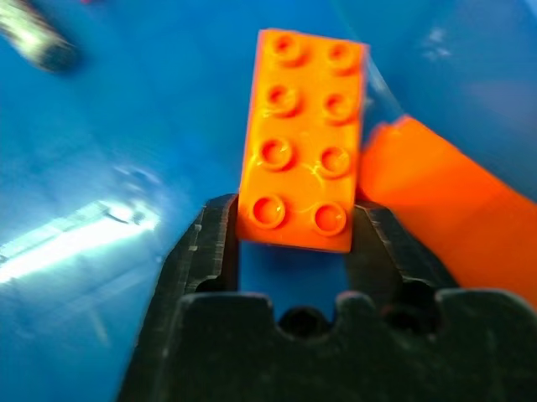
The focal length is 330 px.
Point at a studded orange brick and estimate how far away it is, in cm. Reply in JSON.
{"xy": [297, 190], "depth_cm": 9.3}
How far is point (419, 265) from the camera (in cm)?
7.1
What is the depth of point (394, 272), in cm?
7.0
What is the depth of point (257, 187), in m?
0.095
